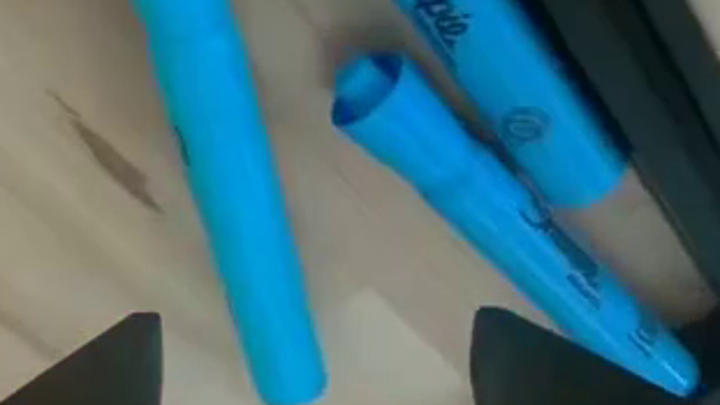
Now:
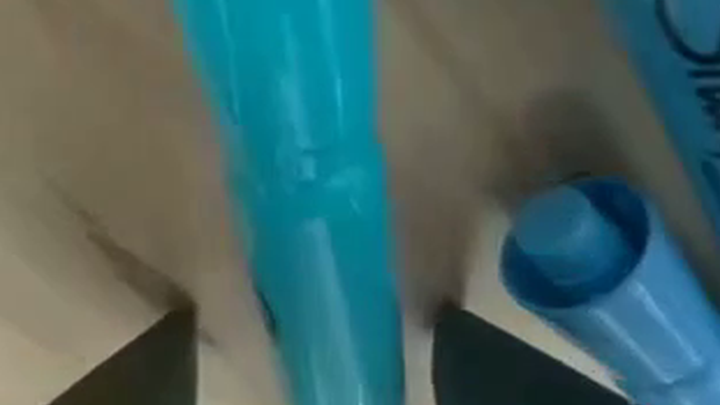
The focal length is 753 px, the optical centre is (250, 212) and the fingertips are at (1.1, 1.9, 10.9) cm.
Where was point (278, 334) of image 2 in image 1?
[188, 157]
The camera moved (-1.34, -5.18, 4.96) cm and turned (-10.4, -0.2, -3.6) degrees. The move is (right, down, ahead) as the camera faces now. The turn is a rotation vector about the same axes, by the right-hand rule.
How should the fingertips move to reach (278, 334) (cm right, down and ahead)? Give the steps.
In image 1: (188, 157)
Lens distortion: small
With the camera's turn undone = (188, 157) rotated by (10.4, 0.2, 3.6) degrees = (197, 12)
Parallax in y = 12 − 334 = -322 px
Pixels from centre = 12 − 212 = -200 px
Depth = (focal length × move down − pixels from centre × move ahead) / parallax = (753 × (-5.18) − (-200) × 4.96) / (-322) = (-3900.54 − (-992)) / (-322) = -2908.54 / (-322) = 9.0 cm
Right of the camera = (x − centre x) × depth / focal length = (278 − 250) × 9.0 / 753 = 0.3 cm
Down from the camera = (y − centre y) × depth / focal length = (334 − 212) × 9.0 / 753 = 1.5 cm
From the fingertips = (right, down, depth) − fingertips = (0.3, 1.5, 9.0) − (1.1, 1.9, 10.9) = (-0.8, -0.4, -1.9) cm
Between the fingers? maybe
